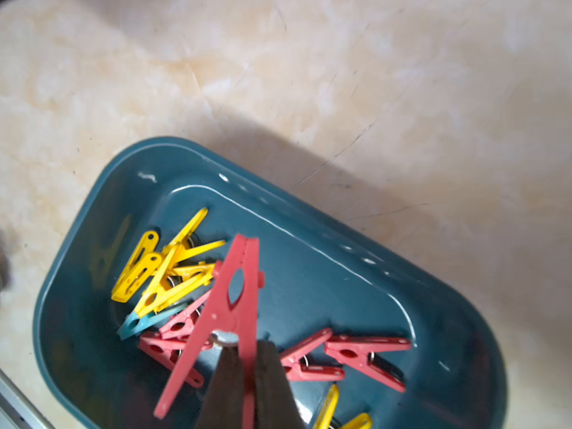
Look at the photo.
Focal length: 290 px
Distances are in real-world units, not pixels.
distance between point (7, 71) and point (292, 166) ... 28.8 cm
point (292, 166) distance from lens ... 22.9 cm
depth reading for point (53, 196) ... 22.6 cm
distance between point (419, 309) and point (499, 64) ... 17.9 cm
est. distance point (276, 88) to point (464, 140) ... 14.5 cm
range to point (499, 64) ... 23.5 cm
